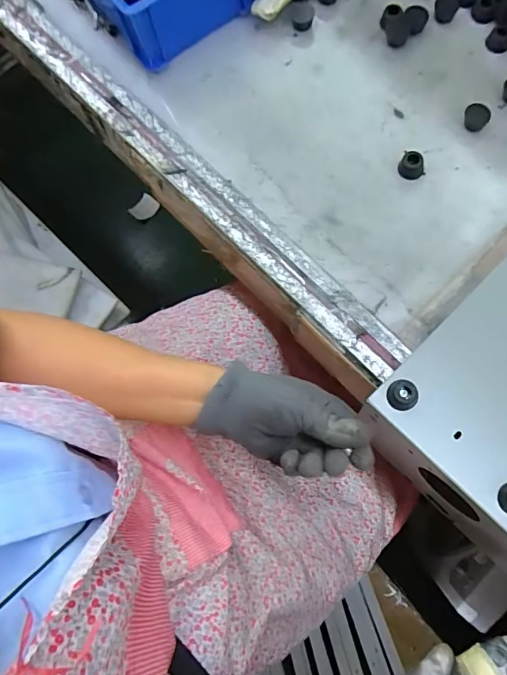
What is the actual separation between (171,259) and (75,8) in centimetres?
82.1

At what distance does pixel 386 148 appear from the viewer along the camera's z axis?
442 mm

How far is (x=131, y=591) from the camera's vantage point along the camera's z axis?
0.24 m

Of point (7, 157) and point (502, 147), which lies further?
point (7, 157)

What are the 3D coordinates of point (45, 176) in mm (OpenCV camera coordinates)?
(-521, -399, 1307)

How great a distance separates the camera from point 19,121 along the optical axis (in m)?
1.28

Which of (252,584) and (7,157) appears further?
(7,157)

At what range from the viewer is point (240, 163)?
1.511ft

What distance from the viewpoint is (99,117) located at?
0.50m

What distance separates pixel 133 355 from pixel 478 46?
1.531 feet

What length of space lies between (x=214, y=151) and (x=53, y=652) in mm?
423

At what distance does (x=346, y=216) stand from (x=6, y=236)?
980 millimetres

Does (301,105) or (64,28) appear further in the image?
(64,28)

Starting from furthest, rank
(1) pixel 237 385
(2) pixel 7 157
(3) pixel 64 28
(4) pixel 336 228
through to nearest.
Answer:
(2) pixel 7 157
(3) pixel 64 28
(4) pixel 336 228
(1) pixel 237 385

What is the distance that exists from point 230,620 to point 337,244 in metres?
0.37

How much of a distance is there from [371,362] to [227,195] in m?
0.21

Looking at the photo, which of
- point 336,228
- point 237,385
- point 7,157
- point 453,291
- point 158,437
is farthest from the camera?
point 7,157

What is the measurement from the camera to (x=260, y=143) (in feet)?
1.52

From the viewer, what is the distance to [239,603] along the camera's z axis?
0.41 metres

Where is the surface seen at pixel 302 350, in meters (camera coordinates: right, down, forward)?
(0.060, 0.020, 0.499)

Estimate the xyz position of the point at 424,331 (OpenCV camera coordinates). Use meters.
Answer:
(0.156, -0.002, 0.380)

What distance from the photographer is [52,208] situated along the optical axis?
131.6cm

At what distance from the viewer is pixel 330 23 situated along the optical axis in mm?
503
